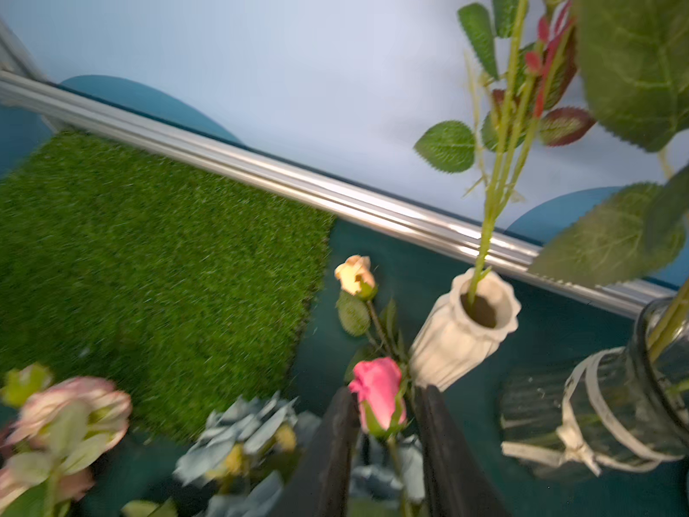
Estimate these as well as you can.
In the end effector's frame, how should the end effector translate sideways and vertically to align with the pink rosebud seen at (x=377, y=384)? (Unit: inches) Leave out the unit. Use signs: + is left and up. 0.2, -5.2
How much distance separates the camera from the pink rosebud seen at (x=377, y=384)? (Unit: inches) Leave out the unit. 10.3
